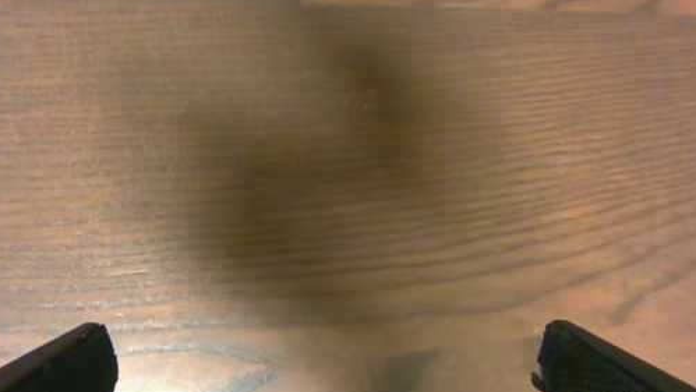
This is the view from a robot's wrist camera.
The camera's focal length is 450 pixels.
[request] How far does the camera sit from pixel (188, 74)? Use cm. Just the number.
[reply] 21.3
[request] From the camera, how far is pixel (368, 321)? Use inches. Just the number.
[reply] 8.4
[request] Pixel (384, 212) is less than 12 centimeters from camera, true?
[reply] No
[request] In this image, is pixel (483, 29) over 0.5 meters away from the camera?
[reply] No
